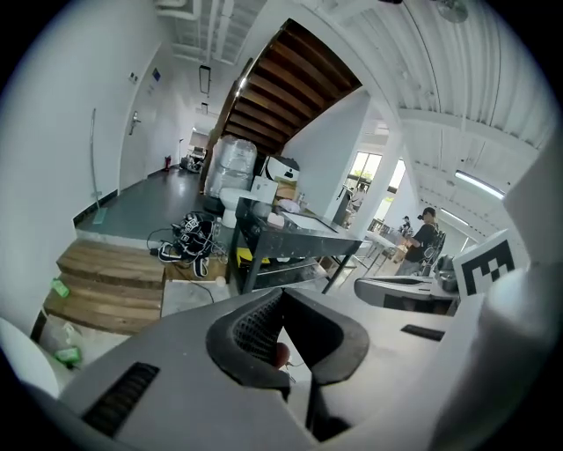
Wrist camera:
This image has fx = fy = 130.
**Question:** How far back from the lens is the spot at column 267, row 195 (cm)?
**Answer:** 169.0

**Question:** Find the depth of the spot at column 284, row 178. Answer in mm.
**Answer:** 2015

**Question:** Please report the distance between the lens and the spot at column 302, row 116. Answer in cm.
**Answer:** 201.5

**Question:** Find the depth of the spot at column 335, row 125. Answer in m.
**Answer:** 1.682

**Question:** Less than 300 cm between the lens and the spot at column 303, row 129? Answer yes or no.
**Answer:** yes

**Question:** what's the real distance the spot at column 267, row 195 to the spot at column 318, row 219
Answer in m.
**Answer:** 0.764

